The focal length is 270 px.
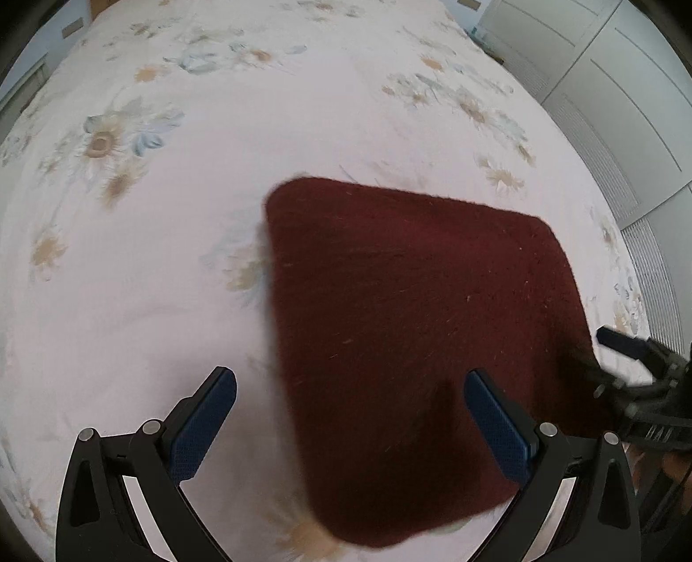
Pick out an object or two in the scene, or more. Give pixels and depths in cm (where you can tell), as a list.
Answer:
- flowered bed sheet (147, 280): 14.8 cm
- dark red knitted garment (413, 346)

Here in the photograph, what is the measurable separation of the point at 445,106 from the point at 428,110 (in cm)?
4.2

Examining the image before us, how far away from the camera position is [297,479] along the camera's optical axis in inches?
4.91

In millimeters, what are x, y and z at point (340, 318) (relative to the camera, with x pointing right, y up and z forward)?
(-3, -19, 136)

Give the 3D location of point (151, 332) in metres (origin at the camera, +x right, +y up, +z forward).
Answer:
(-0.124, -0.032, 0.139)

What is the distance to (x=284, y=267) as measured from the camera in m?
0.147

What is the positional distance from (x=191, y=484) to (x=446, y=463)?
149 mm

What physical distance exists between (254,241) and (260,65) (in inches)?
11.08

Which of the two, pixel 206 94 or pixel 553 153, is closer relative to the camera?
pixel 206 94

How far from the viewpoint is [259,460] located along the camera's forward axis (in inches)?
4.93

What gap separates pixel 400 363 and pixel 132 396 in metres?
0.167

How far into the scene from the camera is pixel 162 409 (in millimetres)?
123

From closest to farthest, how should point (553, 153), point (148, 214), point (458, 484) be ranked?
point (458, 484) → point (148, 214) → point (553, 153)

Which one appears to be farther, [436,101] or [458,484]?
[436,101]

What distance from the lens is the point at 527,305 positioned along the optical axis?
0.503ft

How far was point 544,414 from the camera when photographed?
13.0cm

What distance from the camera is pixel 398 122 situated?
25.3 cm

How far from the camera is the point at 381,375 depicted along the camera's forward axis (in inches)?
5.03
